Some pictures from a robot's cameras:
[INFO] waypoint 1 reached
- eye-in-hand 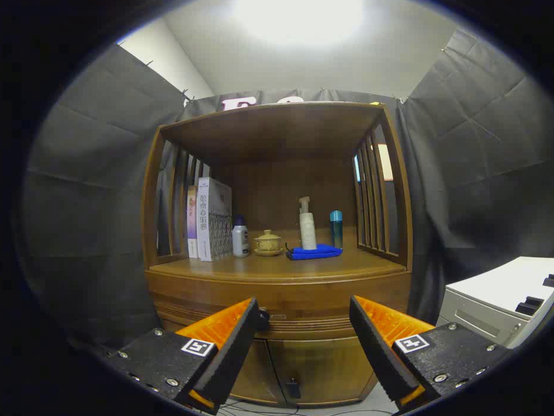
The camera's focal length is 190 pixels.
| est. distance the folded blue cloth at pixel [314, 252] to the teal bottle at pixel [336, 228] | 127 millimeters |
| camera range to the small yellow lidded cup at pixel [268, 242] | 543 millimeters |
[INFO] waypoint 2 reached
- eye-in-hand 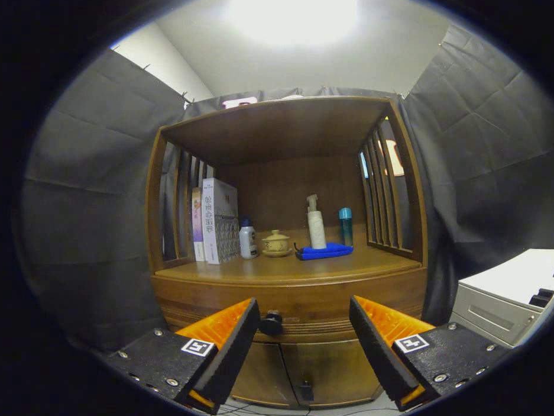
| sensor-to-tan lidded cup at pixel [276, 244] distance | 528 millimeters |
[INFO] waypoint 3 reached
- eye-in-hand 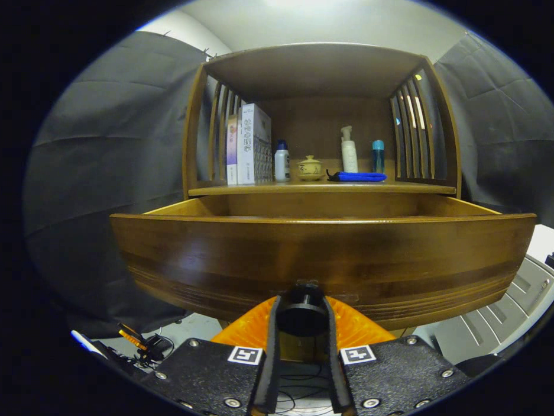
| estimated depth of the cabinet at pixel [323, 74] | 423 millimeters |
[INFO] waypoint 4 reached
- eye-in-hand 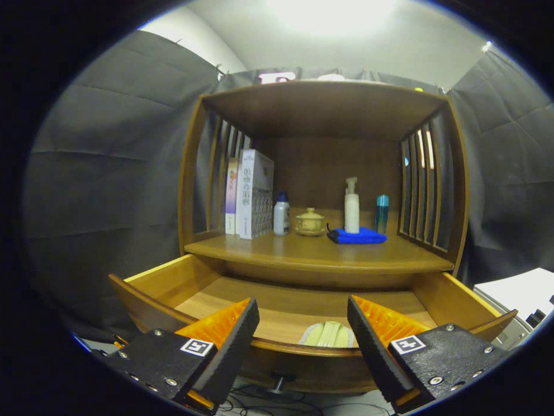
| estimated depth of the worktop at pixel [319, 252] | 365 millimeters |
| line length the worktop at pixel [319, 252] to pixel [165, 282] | 302 millimeters |
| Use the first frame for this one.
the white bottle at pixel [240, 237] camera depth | 545 millimeters |
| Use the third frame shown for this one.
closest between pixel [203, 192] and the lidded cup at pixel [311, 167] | pixel [203, 192] |
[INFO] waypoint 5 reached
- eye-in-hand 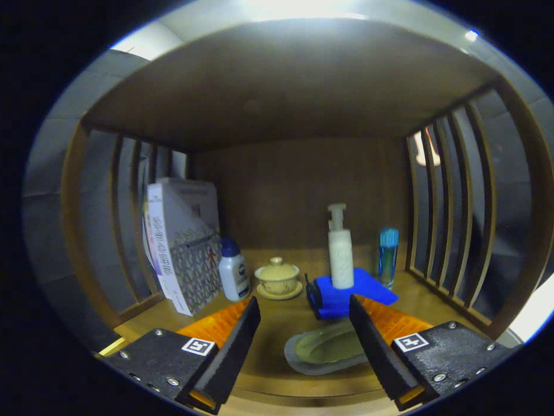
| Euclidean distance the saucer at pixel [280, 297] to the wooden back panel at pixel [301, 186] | 266 millimeters |
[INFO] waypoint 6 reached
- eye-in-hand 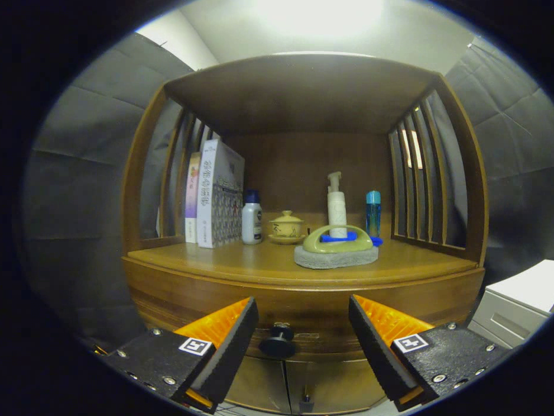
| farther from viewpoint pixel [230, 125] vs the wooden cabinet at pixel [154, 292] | pixel [230, 125] |
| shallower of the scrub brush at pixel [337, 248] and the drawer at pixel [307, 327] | the drawer |
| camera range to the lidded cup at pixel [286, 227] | 425 millimeters |
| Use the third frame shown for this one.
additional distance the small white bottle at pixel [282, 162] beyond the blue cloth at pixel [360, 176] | 79 millimeters |
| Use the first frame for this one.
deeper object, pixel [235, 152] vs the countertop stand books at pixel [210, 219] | pixel [235, 152] |
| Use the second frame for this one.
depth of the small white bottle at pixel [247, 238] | 533 millimeters |
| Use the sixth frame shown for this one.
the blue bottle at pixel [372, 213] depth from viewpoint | 418 millimeters |
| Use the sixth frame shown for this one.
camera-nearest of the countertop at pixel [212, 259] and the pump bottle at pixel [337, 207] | the countertop |
